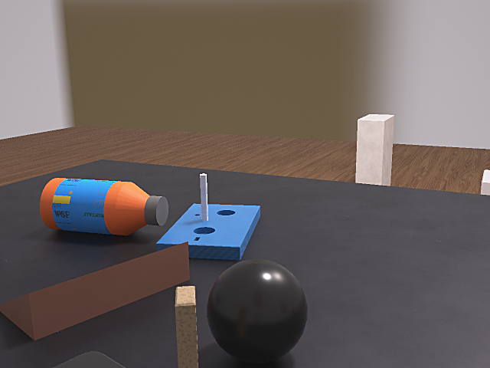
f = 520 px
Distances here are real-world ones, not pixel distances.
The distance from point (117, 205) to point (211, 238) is 10cm.
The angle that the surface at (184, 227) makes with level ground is 0°.
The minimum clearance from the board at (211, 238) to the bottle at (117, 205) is 1cm.
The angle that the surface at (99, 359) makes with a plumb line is 90°.
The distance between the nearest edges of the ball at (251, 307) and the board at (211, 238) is 13cm.
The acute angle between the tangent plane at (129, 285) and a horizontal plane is 90°.
